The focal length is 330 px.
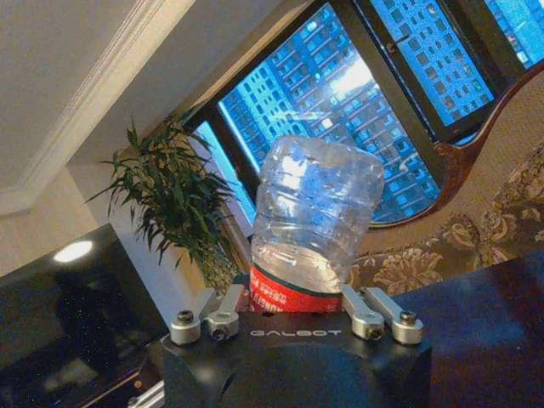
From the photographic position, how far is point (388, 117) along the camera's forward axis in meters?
2.157

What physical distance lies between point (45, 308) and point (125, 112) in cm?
126.1

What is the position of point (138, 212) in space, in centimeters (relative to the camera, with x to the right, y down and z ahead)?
(-101.8, 5.6, 258.4)

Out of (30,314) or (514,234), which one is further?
(30,314)

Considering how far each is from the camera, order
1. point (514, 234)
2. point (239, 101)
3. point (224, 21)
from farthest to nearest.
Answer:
point (239, 101)
point (224, 21)
point (514, 234)

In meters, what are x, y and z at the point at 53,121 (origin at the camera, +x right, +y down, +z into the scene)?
(-1.276, -0.494, 1.939)

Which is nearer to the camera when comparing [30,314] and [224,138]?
[30,314]

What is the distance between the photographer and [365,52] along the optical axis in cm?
210.8

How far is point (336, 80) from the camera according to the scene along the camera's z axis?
2.237 metres

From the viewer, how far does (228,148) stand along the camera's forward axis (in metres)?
2.736

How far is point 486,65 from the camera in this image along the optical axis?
71.84 inches

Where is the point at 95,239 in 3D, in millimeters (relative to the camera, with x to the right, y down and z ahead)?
(-1116, 221, 2118)

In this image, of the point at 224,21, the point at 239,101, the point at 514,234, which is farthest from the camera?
the point at 239,101

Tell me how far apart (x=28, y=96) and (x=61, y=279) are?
1.063 metres

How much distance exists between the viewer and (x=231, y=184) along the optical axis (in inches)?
110.50

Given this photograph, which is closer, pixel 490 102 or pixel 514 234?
pixel 514 234

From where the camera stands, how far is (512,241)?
117.6 cm

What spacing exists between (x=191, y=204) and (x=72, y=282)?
0.884 metres

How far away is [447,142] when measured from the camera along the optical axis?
6.465 feet

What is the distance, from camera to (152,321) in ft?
6.973

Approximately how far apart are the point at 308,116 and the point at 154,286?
167.3 centimetres

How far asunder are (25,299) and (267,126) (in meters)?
1.930

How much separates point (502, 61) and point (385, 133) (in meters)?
0.709
